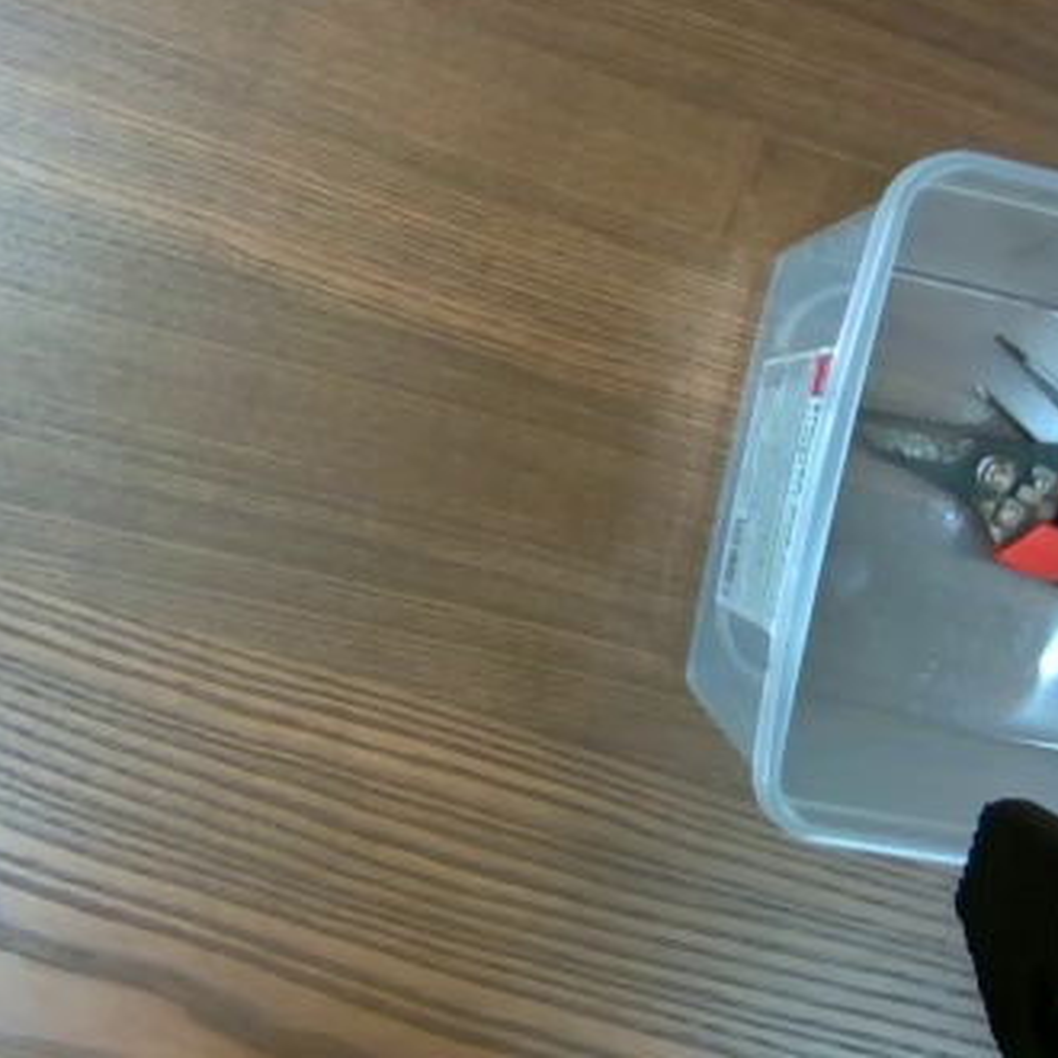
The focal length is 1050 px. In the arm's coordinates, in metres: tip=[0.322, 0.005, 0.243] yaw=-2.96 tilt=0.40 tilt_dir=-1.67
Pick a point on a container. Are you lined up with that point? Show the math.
Container: at (918, 687)
Spot straight below the gripper: (393, 529)
Error right in the picture ≈ 0.191 m
Error up in the picture ≈ -0.060 m
Picture right, in the arm's axes = (cos(yaw), sin(yaw)) = (cos(-2.96), sin(-2.96)) = (-0.984, -0.181)
Picture up, in the arm's axes = (-sin(yaw), cos(yaw)) = (0.181, -0.984)
Move = error right × picture right + error up × picture up = 0.191 × (-0.984, -0.181) + (-0.060) × (0.181, -0.984) = (-0.199, 0.024) m
Target = tip + move = (0.322, 0.005) + (-0.199, 0.024) = (0.123, 0.029) m
Distance to move = √((-0.199)² + 0.024²) = 0.200 m
Lined up (within 0.02 m)? 0.200 ≥ 0.02, so no
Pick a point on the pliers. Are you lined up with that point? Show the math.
Pliers: at (1046, 492)
Spot straight below the gripper: (393, 529)
Error right in the picture ≈ 0.227 m
Error up in the picture ≈ 0.013 m
Picture right, in the arm's axes = (cos(yaw), sin(yaw)) = (cos(-2.96), sin(-2.96)) = (-0.984, -0.181)
Picture up, in the arm's axes = (-sin(yaw), cos(yaw)) = (0.181, -0.984)
Move = error right × picture right + error up × picture up = 0.227 × (-0.984, -0.181) + 0.013 × (0.181, -0.984) = (-0.221, -0.054) m
Target = tip + move = (0.322, 0.005) + (-0.221, -0.054) = (0.101, -0.049) m
Distance to move = √((-0.221)² + (-0.054)²) = 0.228 m
Lined up (within 0.02 m)? 0.228 ≥ 0.02, so no
